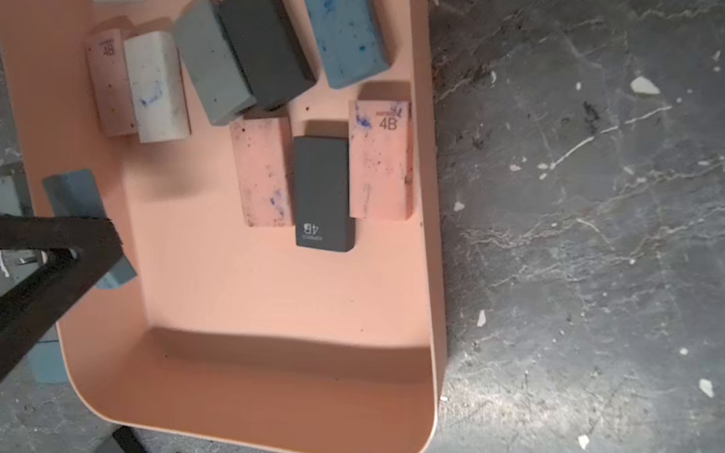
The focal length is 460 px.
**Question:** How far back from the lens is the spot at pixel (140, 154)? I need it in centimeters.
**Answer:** about 25.1 centimeters

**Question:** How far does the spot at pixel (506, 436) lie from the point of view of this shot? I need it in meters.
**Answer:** about 0.195 meters

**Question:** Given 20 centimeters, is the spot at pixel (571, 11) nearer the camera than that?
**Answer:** yep

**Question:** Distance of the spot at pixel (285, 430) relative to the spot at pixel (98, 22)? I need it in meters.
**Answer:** about 0.201 meters

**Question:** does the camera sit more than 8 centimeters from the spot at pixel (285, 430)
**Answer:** yep

